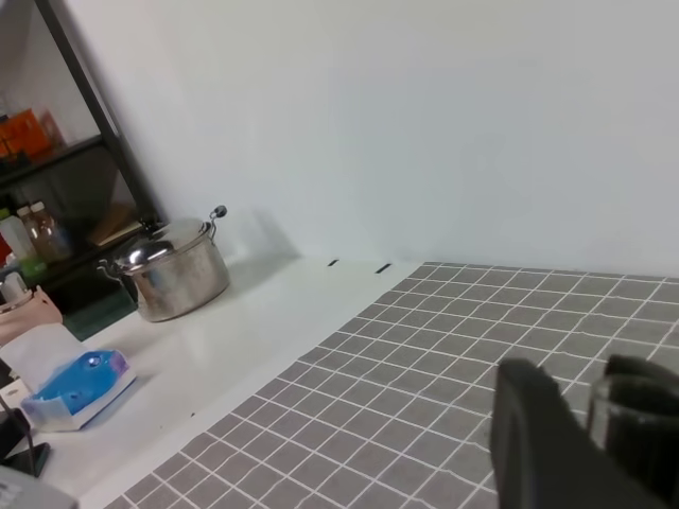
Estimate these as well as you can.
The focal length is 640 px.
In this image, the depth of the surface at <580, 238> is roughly 0.807 meters.
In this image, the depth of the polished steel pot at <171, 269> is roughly 1.233 meters.
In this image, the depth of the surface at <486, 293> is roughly 0.861 meters.
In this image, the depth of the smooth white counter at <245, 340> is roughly 1.020 meters.
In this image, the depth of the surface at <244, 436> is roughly 0.745 meters.
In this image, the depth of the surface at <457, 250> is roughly 0.976 meters.
